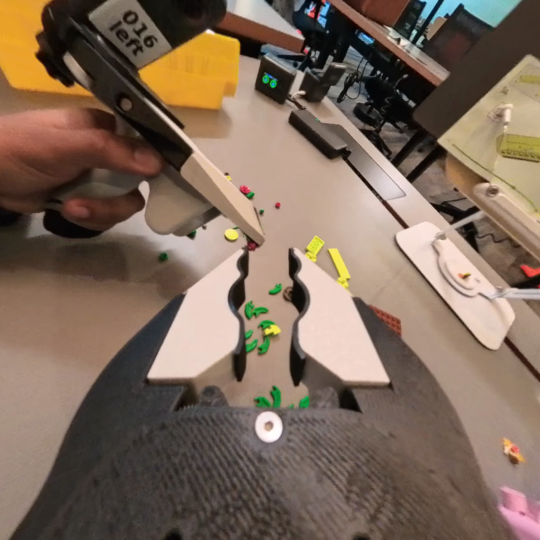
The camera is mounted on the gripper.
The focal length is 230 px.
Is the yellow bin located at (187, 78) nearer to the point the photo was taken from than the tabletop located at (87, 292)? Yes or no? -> No.
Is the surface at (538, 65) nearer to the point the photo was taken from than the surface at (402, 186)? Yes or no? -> Yes.
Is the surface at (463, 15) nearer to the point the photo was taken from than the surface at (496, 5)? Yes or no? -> Yes.
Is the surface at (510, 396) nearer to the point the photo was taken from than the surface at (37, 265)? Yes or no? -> No.
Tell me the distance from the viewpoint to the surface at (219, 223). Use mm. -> 275
